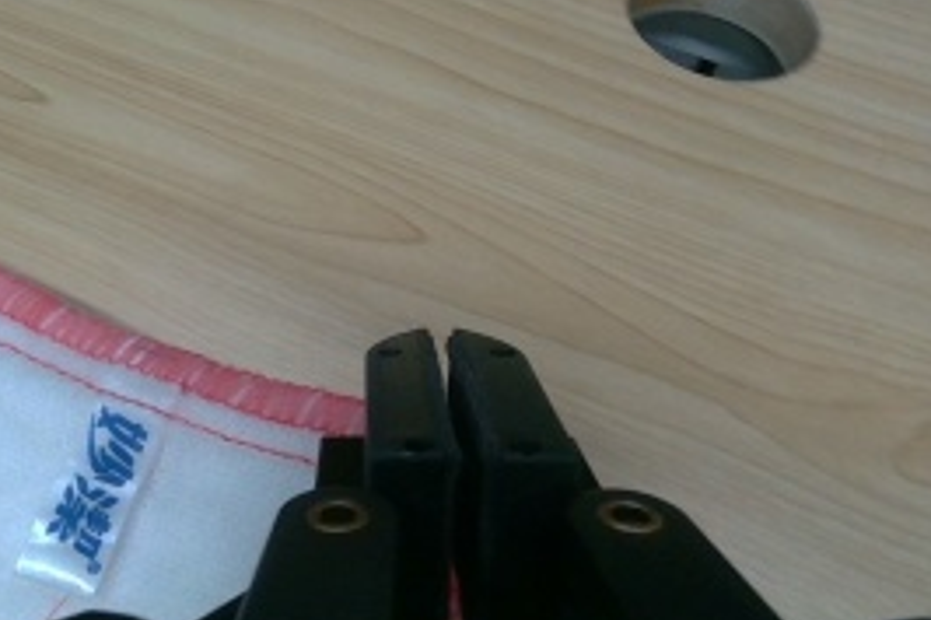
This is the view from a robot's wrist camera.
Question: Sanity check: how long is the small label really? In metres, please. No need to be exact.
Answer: 0.03

